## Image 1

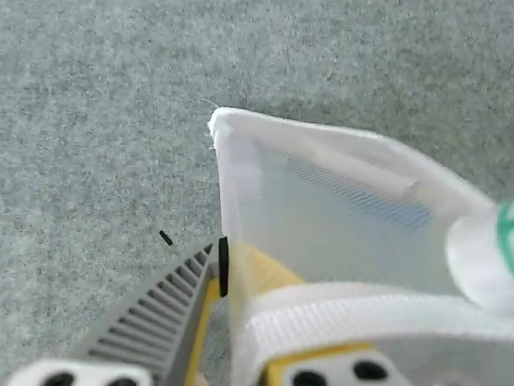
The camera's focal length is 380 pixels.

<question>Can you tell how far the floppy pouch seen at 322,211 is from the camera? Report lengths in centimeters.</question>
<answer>25</answer>
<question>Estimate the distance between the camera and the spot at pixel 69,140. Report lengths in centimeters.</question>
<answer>26</answer>
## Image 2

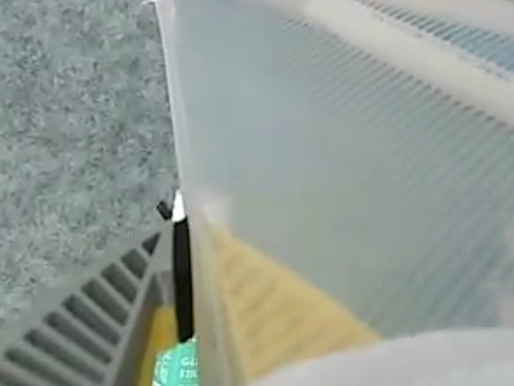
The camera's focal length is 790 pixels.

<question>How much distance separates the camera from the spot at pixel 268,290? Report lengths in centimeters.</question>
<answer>9</answer>
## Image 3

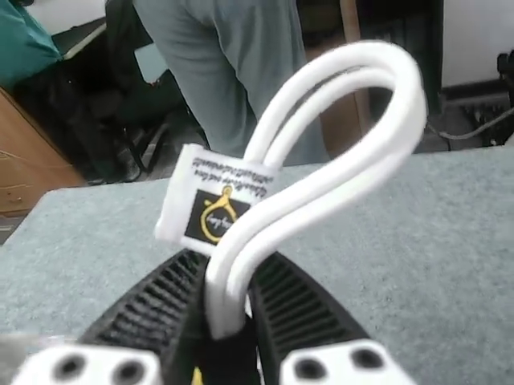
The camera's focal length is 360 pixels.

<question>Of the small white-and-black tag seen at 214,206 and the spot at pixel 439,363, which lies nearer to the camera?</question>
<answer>small white-and-black tag seen at 214,206</answer>
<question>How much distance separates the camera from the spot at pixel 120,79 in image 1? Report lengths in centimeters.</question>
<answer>27</answer>
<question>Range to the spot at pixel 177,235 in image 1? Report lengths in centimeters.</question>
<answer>28</answer>
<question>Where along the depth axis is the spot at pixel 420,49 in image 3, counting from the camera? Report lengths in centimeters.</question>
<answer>142</answer>
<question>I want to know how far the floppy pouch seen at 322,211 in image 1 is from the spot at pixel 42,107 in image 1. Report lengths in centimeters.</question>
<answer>20</answer>
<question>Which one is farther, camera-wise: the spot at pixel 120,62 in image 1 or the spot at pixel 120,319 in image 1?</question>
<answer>spot at pixel 120,62 in image 1</answer>
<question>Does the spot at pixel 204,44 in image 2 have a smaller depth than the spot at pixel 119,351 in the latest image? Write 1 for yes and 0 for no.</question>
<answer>0</answer>
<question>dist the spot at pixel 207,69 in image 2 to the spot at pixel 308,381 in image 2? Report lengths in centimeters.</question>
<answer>12</answer>
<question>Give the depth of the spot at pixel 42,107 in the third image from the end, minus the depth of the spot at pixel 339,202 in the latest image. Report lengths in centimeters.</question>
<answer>17</answer>
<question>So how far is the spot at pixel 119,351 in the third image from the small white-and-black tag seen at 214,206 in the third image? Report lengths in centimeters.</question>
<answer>5</answer>
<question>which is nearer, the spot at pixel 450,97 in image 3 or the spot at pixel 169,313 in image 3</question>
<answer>spot at pixel 169,313 in image 3</answer>
